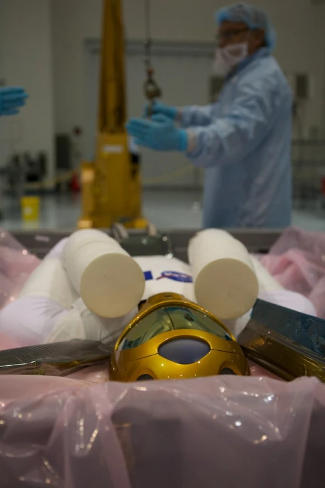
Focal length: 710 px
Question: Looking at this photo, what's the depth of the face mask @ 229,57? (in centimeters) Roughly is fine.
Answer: 269 cm.

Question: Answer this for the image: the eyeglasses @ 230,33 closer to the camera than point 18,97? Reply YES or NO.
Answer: NO.

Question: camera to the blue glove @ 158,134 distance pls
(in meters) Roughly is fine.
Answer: 2.42 m.

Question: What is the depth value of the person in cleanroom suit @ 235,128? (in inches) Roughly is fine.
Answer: 95 in.

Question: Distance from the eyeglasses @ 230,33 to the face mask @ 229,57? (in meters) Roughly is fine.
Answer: 0.09 m.

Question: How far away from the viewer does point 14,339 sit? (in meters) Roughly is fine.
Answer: 1.74 m.

